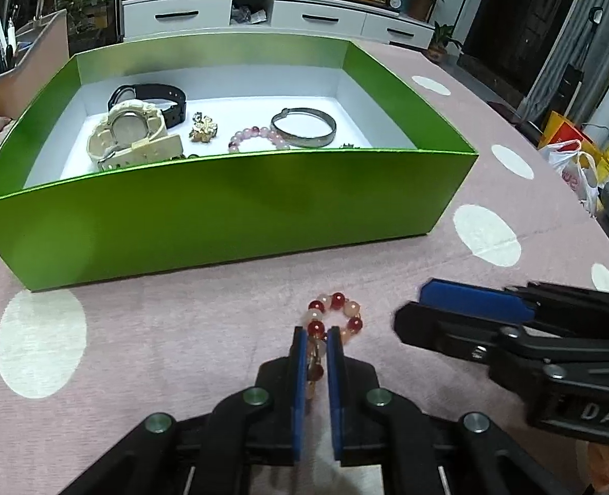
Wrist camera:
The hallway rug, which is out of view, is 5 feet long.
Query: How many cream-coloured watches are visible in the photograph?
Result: One
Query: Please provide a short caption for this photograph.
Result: Gripper reaching for a beaded bracelet
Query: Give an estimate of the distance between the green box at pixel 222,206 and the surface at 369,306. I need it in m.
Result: 0.096
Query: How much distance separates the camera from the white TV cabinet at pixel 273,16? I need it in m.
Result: 1.442
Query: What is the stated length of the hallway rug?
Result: 5 feet
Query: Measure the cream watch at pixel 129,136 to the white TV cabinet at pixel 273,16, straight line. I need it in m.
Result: 1.741
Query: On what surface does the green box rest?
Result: A pink tablecloth with white dots
